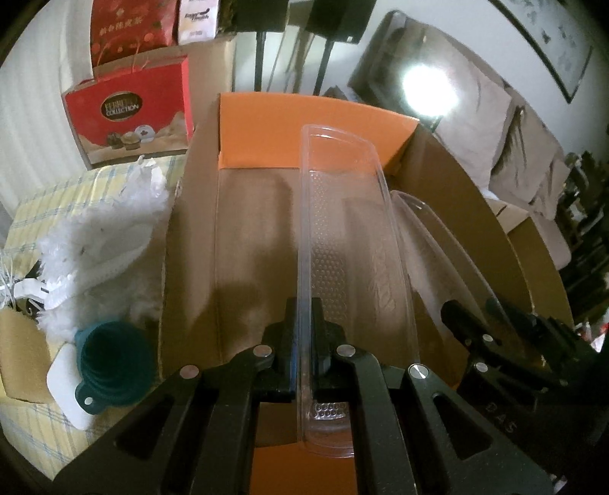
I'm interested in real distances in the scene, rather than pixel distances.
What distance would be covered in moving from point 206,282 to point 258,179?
13.6 centimetres

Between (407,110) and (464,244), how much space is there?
1.582 ft

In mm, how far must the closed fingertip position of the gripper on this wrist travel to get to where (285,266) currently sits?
71

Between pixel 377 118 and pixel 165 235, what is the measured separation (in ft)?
0.76

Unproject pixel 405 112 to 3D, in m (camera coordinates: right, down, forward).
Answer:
(0.271, -0.354, 0.508)

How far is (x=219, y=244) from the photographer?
7.66 inches

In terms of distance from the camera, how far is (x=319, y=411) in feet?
0.30

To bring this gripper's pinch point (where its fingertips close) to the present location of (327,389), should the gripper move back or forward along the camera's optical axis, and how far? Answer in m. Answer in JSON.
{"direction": "back", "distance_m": 0.063}

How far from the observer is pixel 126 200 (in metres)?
0.12

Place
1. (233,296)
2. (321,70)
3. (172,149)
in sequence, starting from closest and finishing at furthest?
1. (233,296)
2. (172,149)
3. (321,70)

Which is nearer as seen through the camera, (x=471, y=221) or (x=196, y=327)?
(x=196, y=327)

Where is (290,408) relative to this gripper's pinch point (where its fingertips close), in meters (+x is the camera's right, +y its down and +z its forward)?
(-0.008, 0.081, 0.008)

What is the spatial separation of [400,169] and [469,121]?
689 millimetres

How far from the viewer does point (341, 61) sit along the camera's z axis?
73.1 cm

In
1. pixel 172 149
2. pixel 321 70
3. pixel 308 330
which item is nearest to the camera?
pixel 308 330

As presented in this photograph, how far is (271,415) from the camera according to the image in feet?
0.44

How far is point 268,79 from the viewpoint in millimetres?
764

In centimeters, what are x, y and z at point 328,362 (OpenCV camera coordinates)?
(0.9, 4.2, 7.6)

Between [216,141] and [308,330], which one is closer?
[308,330]

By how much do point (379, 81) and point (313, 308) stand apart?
3.067 ft

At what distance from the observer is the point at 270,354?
7.7 centimetres

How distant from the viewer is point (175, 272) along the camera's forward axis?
9.8 centimetres

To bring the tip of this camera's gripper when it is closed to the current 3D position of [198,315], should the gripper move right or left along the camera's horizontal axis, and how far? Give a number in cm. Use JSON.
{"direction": "left", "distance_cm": 6.0}

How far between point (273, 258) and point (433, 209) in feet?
0.61

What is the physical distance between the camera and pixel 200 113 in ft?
1.67

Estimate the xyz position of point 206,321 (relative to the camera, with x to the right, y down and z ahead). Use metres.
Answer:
(-0.062, 0.048, 0.136)

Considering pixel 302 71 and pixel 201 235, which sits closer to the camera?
pixel 201 235
